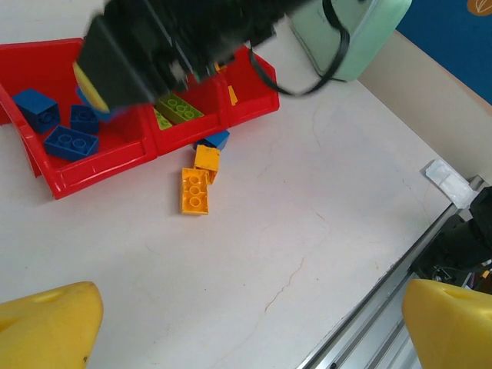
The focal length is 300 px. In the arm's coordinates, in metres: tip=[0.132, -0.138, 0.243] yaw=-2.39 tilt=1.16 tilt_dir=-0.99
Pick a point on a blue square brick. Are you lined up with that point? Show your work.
Blue square brick: pixel (67, 144)
Going straight down, the gripper lands: below the image
Error right in the image ~ -0.145 m
Error up in the image ~ 0.219 m
Image right, in the arm's axes = (cos(yaw), sin(yaw)) = (cos(-2.39), sin(-2.39)) = (-0.731, -0.683)
Image up, in the arm's axes = (-sin(yaw), cos(yaw)) = (0.683, -0.731)
Move = error right * image right + error up * image up = -0.145 * (-0.731, -0.683) + 0.219 * (0.683, -0.731) = (0.256, -0.061) m
Target = tip + move = (0.132, -0.138) + (0.256, -0.061) = (0.388, -0.199) m
Length of the move = sqrt(0.256**2 + (-0.061)**2) = 0.263 m
Lined up (within 0.02 m)? 0.263 >= 0.02, so no
